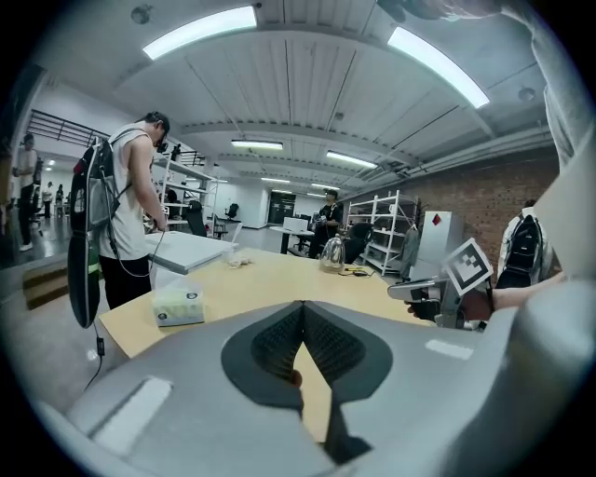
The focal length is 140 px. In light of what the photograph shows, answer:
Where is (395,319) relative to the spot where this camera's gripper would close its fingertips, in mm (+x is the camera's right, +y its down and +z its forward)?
(339, 256, 298)

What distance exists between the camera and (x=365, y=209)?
14.393 feet

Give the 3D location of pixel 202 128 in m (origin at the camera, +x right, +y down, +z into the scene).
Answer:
(-2.118, -2.315, 2.251)

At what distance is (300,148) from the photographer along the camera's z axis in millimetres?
3311

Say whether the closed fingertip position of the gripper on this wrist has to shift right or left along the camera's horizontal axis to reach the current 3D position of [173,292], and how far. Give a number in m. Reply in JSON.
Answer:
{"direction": "left", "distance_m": 0.313}

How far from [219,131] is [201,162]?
2.104 metres

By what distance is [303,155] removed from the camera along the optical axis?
3.692 meters

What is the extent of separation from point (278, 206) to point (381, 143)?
3.688 m

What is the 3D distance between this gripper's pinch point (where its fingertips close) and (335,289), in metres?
0.572

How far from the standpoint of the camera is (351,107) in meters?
1.650

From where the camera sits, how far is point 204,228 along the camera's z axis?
1.993m

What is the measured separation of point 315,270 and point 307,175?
4.470m

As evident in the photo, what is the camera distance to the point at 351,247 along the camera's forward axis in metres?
1.075

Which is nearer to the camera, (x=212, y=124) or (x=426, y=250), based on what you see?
(x=426, y=250)

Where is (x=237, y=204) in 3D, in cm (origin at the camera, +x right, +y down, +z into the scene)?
(-232.9, -112.4, 496.8)

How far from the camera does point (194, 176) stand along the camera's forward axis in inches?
120.75

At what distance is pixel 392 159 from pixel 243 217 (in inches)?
197.61

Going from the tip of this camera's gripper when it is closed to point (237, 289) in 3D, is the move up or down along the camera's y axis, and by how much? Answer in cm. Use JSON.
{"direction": "down", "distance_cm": 15.9}

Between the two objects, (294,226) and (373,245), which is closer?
(294,226)

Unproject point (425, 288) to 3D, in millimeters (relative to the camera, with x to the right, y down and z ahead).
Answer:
(218, 95, 188)

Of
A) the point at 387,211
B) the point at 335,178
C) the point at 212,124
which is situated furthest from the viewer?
the point at 335,178

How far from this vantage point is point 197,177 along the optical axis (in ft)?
10.350

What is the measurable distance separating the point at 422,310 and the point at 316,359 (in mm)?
270

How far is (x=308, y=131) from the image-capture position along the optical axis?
2375mm

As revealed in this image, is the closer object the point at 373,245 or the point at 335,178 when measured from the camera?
the point at 373,245

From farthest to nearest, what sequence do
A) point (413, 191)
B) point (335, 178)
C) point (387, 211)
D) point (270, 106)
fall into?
point (335, 178)
point (387, 211)
point (413, 191)
point (270, 106)

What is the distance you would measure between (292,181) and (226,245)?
13.804 feet
